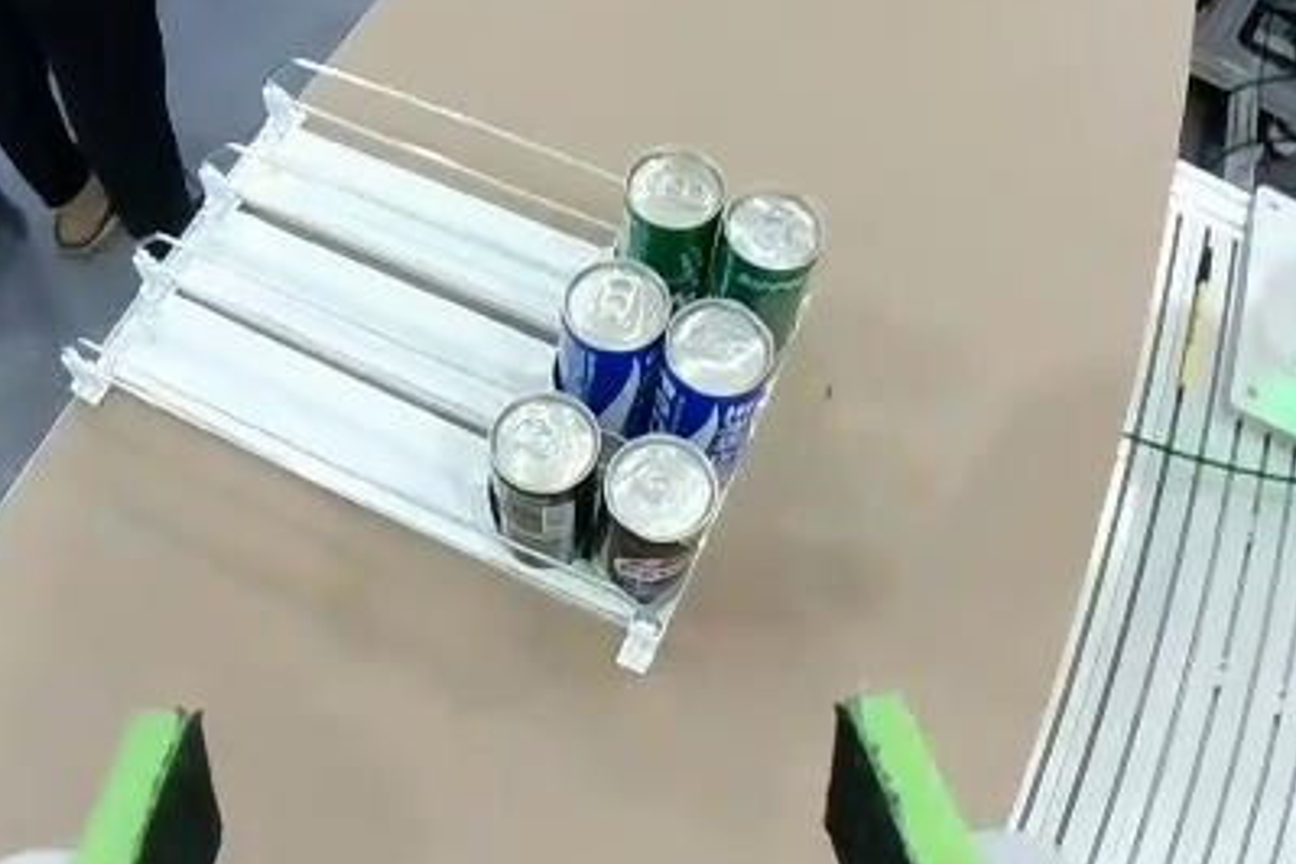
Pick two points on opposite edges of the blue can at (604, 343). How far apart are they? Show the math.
Actual span ≈ 4.8 cm
Endpoints: (563, 335), (662, 356)
Span in the image = √((662 − 563)² + (356 − 335)²) = 101 px
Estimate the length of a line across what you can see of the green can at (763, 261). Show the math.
Actual span ≈ 4.9 cm
Endpoints: (718, 248), (811, 276)
Span in the image = √((811 − 718)² + (276 − 248)²) = 97 px
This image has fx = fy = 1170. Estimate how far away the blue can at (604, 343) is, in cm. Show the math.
Distance from the camera = focal length × actual span / span in the image = 1170 × 4.8 / 101 = 55.6 cm
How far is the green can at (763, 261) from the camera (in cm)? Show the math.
Distance from the camera = focal length × actual span / span in the image = 1170 × 4.9 / 97 = 59.1 cm
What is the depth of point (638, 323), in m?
0.55
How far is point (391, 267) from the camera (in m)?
0.72
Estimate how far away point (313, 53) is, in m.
2.00
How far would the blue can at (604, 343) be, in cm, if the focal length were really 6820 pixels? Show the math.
Distance from the camera = focal length × actual span / span in the image = 6820 × 4.8 / 101 = 324.1 cm
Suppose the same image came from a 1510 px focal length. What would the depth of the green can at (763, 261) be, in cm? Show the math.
Distance from the camera = focal length × actual span / span in the image = 1510 × 4.9 / 97 = 76.3 cm
